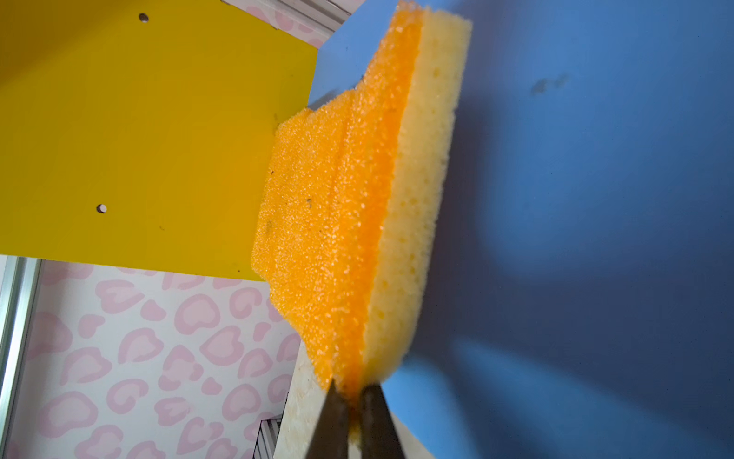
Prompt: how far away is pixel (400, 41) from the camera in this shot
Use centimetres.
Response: 8.5 centimetres

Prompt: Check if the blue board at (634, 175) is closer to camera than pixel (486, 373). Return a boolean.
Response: True

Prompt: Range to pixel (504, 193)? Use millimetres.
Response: 94 millimetres

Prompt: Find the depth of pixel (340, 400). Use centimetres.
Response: 8.3 centimetres

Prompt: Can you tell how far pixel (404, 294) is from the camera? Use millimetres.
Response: 86 millimetres

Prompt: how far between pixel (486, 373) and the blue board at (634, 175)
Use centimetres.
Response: 5.8 centimetres

